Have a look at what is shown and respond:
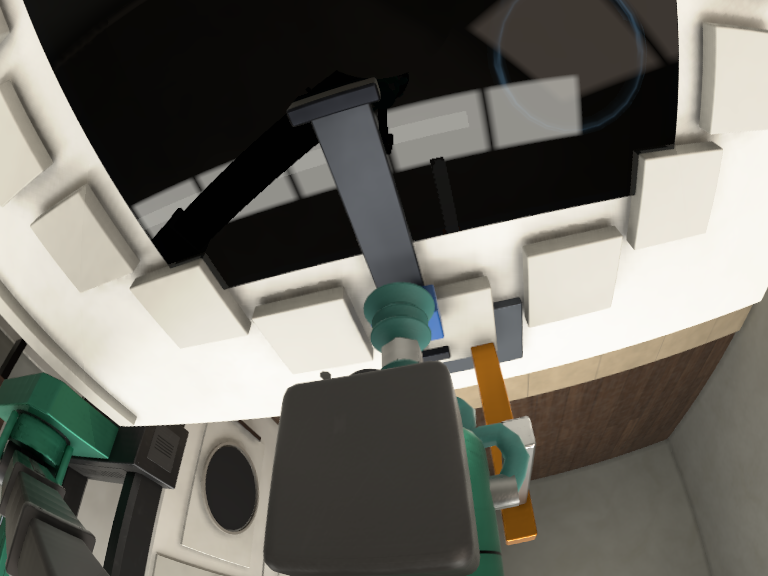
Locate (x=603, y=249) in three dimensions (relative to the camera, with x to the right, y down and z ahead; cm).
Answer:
(18.6, -3.3, 29.0)

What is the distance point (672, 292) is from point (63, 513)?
725 millimetres

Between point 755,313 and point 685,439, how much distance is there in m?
1.721

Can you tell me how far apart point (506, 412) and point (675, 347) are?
95.24 inches

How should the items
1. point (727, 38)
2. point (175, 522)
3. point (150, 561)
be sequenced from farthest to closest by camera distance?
point (175, 522) → point (150, 561) → point (727, 38)

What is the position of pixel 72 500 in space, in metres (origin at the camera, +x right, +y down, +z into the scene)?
(-0.888, 0.606, 0.729)

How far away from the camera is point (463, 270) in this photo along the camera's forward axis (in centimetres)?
33.2

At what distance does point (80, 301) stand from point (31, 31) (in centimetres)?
29.4

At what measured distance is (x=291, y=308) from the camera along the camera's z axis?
330 mm

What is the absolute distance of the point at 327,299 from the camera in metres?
0.325

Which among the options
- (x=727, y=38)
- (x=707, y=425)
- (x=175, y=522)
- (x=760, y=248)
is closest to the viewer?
(x=727, y=38)

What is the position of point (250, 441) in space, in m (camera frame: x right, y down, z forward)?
(-0.758, 0.871, 1.990)

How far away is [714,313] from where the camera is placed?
0.387 meters

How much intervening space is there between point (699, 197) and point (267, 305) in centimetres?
40.3

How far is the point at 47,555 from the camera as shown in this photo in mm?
139

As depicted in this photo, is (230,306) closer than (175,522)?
Yes

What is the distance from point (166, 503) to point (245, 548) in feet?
1.995

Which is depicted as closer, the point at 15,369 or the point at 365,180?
the point at 365,180

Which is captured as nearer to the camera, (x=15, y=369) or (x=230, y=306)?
(x=230, y=306)

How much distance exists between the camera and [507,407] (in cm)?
30.9

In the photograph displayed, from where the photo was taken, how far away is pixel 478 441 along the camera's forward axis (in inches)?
3.35

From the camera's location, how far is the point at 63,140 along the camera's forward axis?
0.742 ft

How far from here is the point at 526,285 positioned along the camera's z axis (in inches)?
12.73
